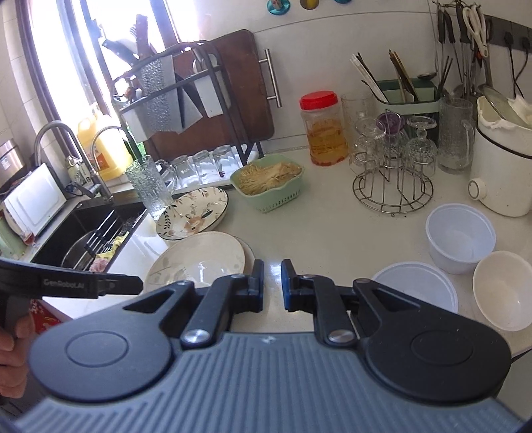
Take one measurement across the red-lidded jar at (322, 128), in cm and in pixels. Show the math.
Actual span: about 8.6 cm
Opposite edges: (305, 131), (341, 125)
Span in the image = sqrt((341 - 305)^2 + (131 - 125)^2) = 36 px
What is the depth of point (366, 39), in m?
0.46
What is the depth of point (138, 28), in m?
0.38
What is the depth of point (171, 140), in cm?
64.2
